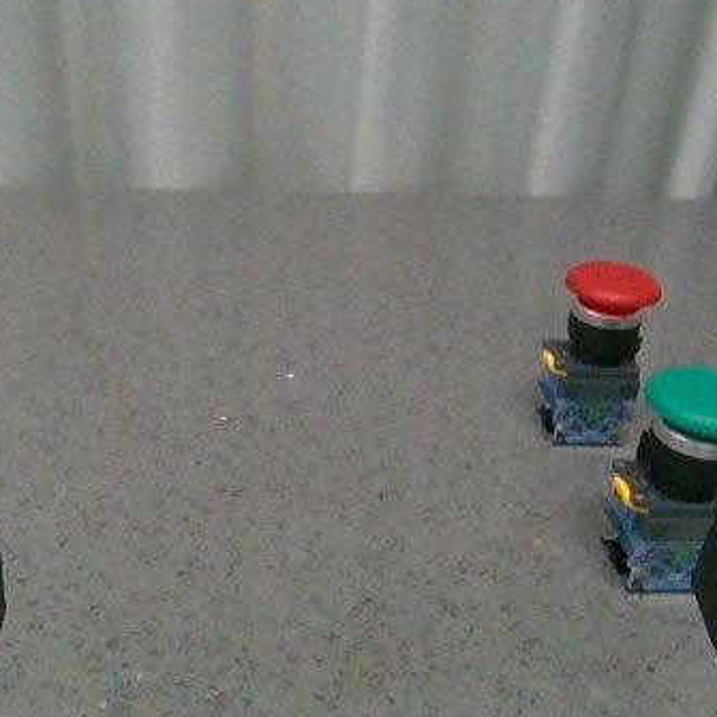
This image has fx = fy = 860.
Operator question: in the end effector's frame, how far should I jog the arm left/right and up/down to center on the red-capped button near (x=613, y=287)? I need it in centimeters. Right: 13.7 cm, down: 7.9 cm
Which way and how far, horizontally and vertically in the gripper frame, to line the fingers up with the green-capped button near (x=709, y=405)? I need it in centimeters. Right: 13.5 cm, down: 7.8 cm
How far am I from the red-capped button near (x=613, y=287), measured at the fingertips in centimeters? 28.6 cm
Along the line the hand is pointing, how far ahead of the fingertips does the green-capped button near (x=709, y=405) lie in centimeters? 14.9 cm
